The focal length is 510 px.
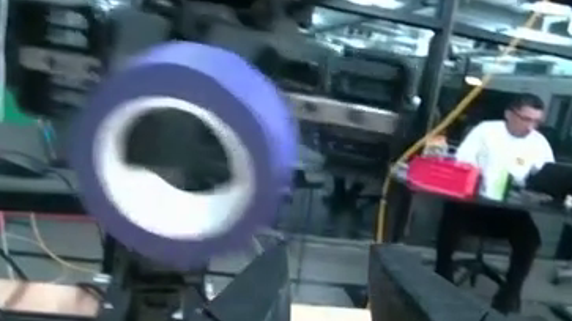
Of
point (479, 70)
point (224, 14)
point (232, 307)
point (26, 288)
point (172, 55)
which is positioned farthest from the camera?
point (479, 70)

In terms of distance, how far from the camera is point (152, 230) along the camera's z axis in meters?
0.14

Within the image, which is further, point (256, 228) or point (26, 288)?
point (26, 288)

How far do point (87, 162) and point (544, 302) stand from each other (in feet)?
11.36

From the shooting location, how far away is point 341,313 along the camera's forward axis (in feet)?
2.32

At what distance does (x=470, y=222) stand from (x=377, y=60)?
2.82m

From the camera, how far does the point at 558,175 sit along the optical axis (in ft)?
8.04

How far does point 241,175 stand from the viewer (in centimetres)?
13.5

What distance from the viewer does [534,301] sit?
3.08 m

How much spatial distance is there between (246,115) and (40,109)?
0.524 feet

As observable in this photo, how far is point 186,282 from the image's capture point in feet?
1.68

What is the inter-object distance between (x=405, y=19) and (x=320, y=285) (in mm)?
1848

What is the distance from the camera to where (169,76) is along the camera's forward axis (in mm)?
127

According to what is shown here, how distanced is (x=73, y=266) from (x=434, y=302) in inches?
112.04

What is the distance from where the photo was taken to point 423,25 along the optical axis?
3.47 m

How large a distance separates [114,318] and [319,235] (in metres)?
3.02

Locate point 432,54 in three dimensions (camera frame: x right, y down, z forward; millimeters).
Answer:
(996, -721, 3502)

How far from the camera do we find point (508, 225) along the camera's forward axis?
2750 mm

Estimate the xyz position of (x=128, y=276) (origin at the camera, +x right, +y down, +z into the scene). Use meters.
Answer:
(-0.149, 0.110, 0.481)

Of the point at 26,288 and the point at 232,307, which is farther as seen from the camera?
the point at 26,288

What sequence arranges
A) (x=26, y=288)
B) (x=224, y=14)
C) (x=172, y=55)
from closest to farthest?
1. (x=172, y=55)
2. (x=224, y=14)
3. (x=26, y=288)

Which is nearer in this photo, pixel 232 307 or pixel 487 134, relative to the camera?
pixel 232 307

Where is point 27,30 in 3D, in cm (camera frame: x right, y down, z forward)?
(-11.6, -5.9, 23.2)
